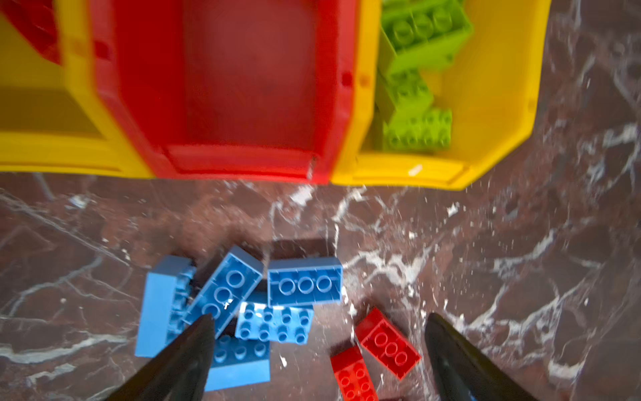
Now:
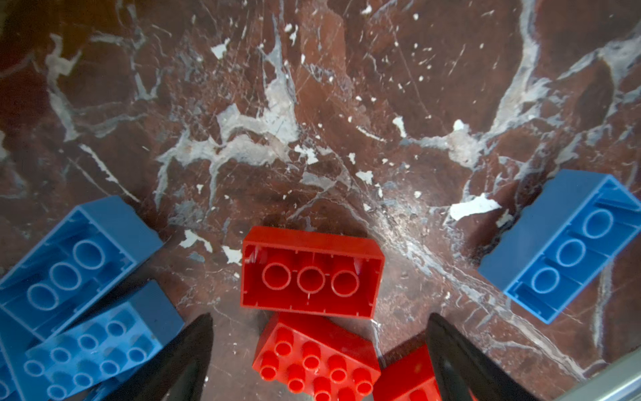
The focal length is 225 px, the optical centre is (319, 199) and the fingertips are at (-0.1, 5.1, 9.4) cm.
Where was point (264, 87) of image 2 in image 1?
[415, 257]
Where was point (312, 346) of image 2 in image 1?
[366, 378]
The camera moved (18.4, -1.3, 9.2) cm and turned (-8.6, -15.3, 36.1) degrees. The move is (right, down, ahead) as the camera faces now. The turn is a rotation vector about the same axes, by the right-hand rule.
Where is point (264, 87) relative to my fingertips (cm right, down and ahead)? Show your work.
In image 1: (415, 257)
Lens distortion: small
Without the rotation = (415, 257) rotated by (8.6, 15.3, -36.1) degrees = (501, 132)
Shift in x = 501 - 264 = 237 px
Pixels from centre = 501 - 319 = 182 px
Depth = (focal length × move right - pixels from centre × move ahead) / shift = (225 × 18.4 - 182 × 9.2) / 237 = (4140 - 1674.4) / 237 = 2465.6 / 237 = 10.4 cm
Right of the camera ≈ -2.5 cm
Down from the camera ≈ -4.8 cm
Offset = (right, down, depth) - fingertips = (-2.5, -4.8, 10.4) - (-0.1, 5.1, 9.4) = (-2.4, -9.9, 1.0) cm
Between the fingers? no
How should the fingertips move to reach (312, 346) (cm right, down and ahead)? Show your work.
In image 1: (366, 378)
Lens distortion: small
Without the rotation = (366, 378) rotated by (8.6, 15.3, -36.1) degrees = (520, 271)
Shift in x = 520 - 312 = 208 px
Pixels from centre = 520 - 319 = 201 px
Depth = (focal length × move right - pixels from centre × move ahead) / shift = (225 × 18.4 - 201 × 9.2) / 208 = (4140 - 1849.2) / 208 = 2290.8 / 208 = 11.0 cm
Right of the camera ≈ -0.3 cm
Down from the camera ≈ 6.7 cm
Offset = (right, down, depth) - fingertips = (-0.3, 6.7, 11.0) - (-0.1, 5.1, 9.4) = (-0.2, 1.6, 1.6) cm
Between the fingers? no
